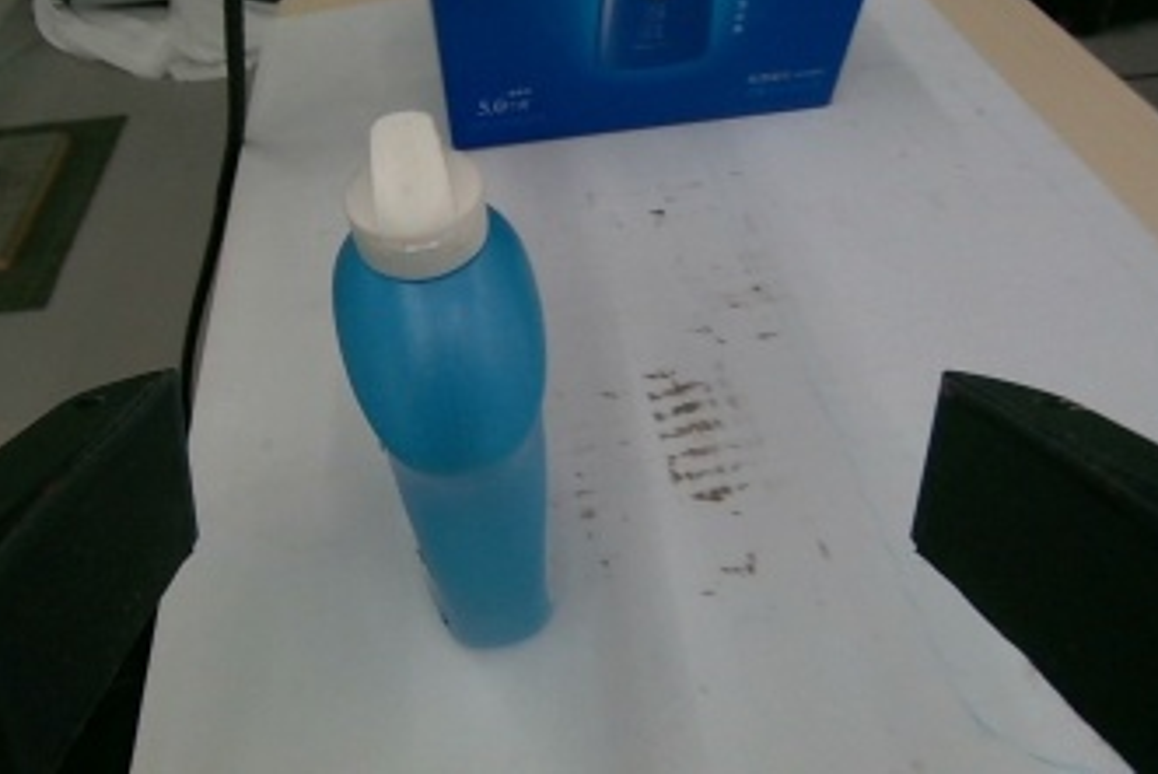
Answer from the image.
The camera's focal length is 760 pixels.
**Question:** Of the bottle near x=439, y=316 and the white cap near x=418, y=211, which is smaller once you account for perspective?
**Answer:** the white cap

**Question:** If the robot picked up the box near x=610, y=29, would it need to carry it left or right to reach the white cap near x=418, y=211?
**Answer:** left

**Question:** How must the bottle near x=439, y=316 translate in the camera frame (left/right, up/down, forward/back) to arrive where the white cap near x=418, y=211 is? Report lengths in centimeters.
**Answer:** left: 0.4 cm; up: 2.2 cm; back: 1.0 cm

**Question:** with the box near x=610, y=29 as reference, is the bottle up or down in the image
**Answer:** down

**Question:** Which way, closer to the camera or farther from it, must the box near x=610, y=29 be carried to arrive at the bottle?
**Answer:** closer

